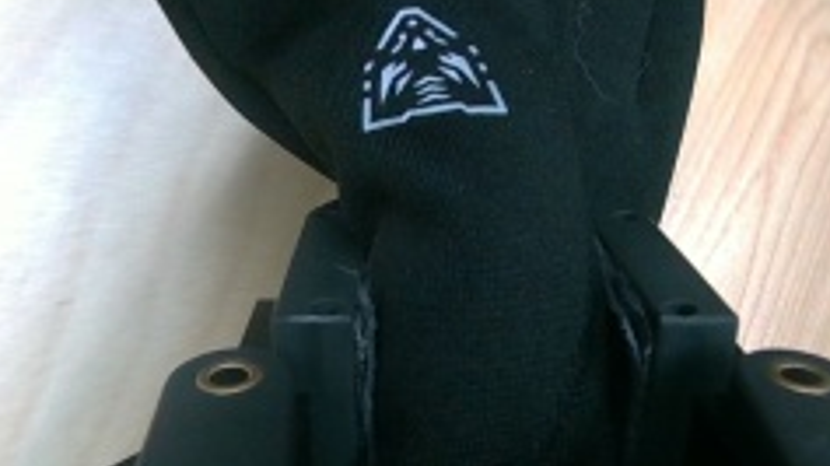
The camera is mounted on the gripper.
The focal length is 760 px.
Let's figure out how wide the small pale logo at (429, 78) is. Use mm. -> 15 mm
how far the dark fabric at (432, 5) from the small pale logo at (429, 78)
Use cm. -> 1.1 cm
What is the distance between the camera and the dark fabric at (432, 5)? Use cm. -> 9.7 cm
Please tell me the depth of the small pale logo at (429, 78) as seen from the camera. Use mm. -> 94 mm
